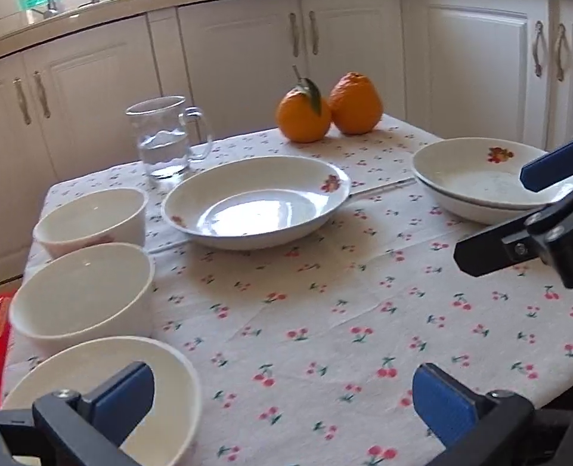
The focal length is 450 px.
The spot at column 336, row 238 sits 397 millimeters from the camera.
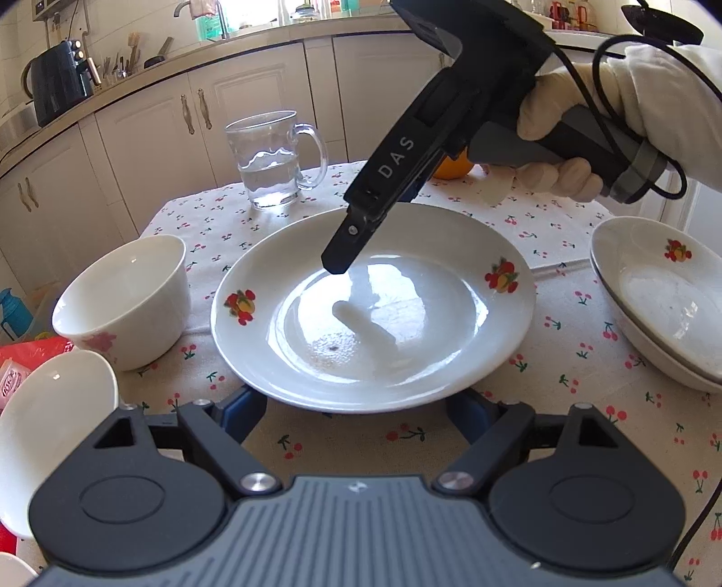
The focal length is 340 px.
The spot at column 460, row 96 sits 122 millimeters from the camera.
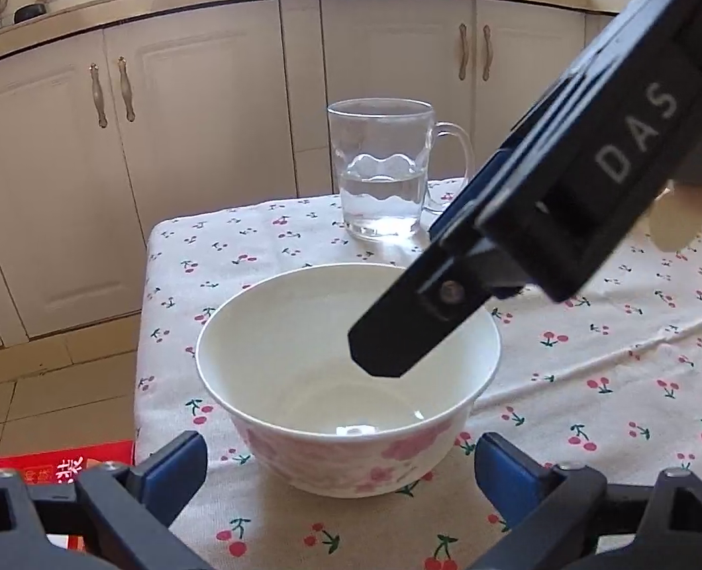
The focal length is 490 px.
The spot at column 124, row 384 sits 1083 millimeters from the camera.
